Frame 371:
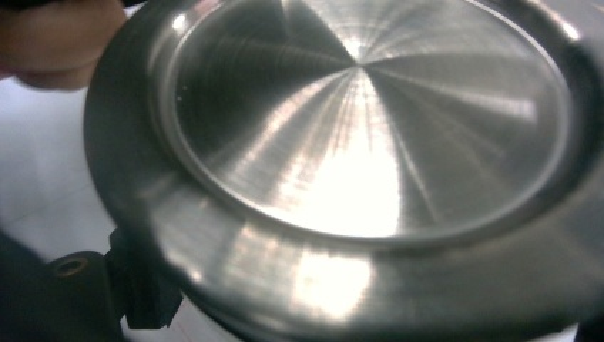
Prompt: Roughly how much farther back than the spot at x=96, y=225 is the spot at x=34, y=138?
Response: The spot at x=34, y=138 is farther by 50 mm.

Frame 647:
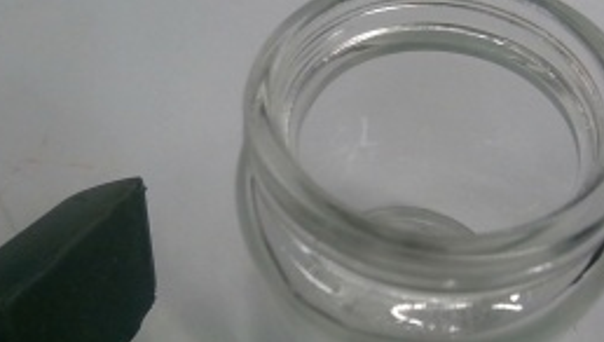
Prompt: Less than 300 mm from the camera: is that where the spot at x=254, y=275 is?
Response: yes

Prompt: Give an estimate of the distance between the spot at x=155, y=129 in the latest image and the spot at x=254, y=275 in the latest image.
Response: They're about 79 mm apart.

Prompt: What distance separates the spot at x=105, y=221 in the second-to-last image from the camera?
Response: Maybe 195 mm.

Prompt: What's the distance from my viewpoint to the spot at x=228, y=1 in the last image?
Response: I'd estimate 259 mm.

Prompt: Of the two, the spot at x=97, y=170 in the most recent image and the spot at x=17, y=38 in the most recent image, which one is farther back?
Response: The spot at x=17, y=38 in the most recent image is further.

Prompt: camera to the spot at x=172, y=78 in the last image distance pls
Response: I'd estimate 230 mm.

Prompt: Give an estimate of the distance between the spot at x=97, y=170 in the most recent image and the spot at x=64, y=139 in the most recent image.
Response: They're about 24 mm apart.

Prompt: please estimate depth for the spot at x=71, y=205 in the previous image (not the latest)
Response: The depth is 204 mm.

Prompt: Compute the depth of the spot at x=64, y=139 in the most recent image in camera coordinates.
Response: It's about 214 mm away.

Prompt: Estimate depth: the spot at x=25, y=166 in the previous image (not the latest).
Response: 227 mm, roughly.

